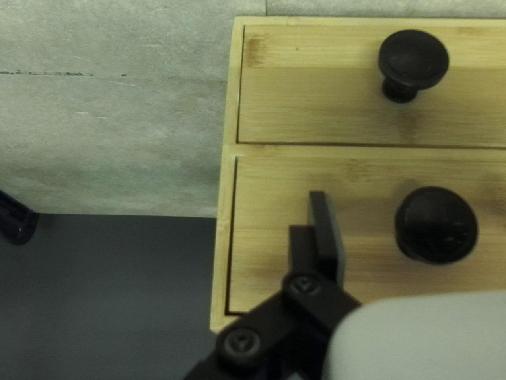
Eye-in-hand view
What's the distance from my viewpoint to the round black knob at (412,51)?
18.6 centimetres.
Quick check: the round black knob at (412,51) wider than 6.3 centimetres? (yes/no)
No.
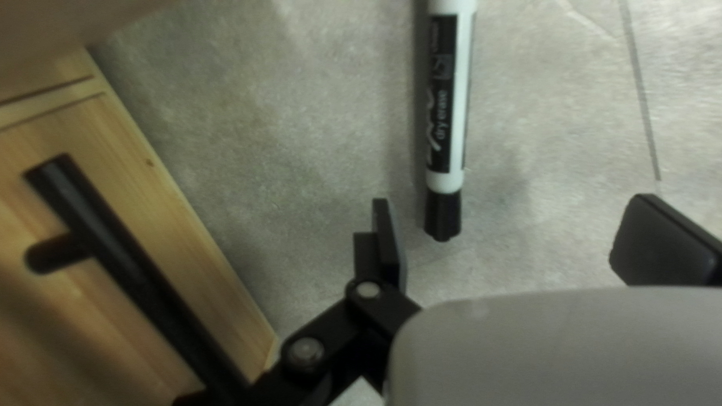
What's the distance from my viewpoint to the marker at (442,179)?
18.2 centimetres.
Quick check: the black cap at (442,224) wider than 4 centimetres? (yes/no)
No.
